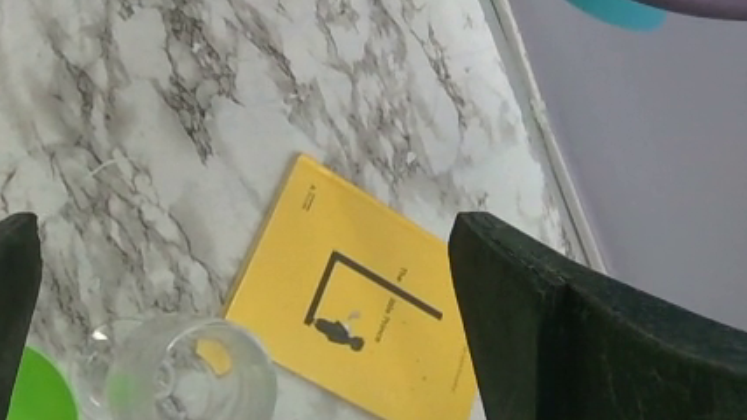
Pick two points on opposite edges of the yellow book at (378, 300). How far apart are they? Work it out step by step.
Real size ~ 14.4 cm
Edges: (331, 390), (417, 228)
Size in the image = sqrt((417 - 331)**2 + (390 - 228)**2) = 183 px
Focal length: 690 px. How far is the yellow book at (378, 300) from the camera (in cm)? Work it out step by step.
Distance = focal length * real size / size in the image = 690 * 14.4 / 183 = 54.3 cm
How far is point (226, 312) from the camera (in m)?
0.482
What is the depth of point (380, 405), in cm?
50.5
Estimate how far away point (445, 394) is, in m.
0.530
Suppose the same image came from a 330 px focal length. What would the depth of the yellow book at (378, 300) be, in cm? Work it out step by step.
Distance = focal length * real size / size in the image = 330 * 14.4 / 183 = 26.0 cm
